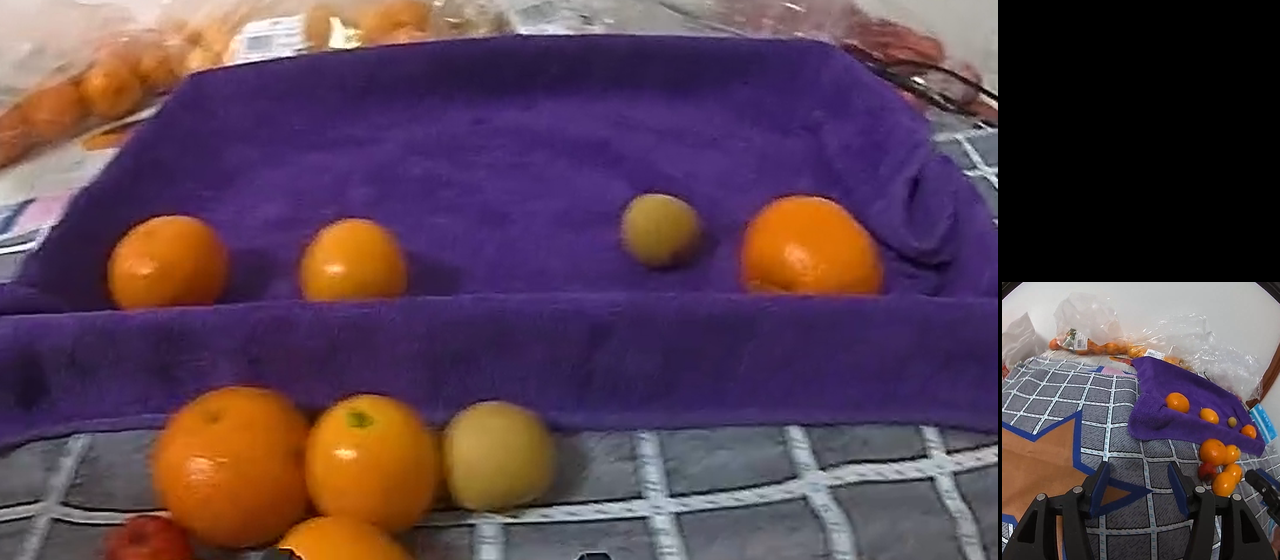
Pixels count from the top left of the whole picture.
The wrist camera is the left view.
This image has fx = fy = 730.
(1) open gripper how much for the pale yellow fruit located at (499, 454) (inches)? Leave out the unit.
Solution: 1.1
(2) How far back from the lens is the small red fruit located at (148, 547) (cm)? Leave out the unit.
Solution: 15.9
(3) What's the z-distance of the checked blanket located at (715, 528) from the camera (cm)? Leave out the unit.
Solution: 16.4
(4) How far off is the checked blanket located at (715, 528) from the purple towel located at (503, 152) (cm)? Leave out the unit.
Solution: 19.1
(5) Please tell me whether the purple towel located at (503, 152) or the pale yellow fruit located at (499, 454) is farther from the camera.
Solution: purple towel
